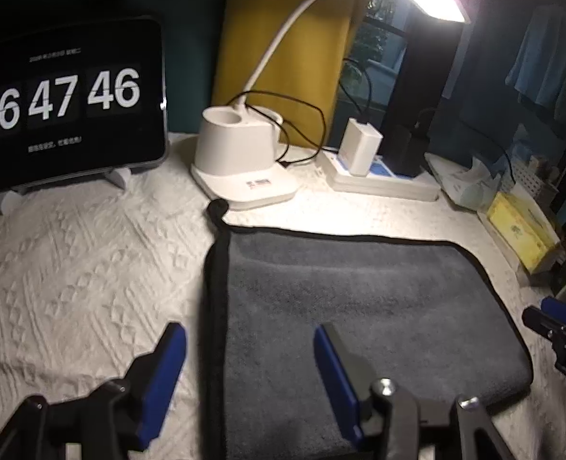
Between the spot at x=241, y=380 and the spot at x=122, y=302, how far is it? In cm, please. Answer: ~9.8 centimetres
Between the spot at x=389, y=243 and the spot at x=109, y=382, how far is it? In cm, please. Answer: ~27.3 centimetres
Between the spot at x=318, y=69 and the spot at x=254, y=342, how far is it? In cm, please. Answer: ~30.0 centimetres
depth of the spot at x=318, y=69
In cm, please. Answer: ~31.0 centimetres
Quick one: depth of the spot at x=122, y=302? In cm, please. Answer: ~17.5 centimetres
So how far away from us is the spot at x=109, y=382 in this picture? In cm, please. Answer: ~6.6 centimetres
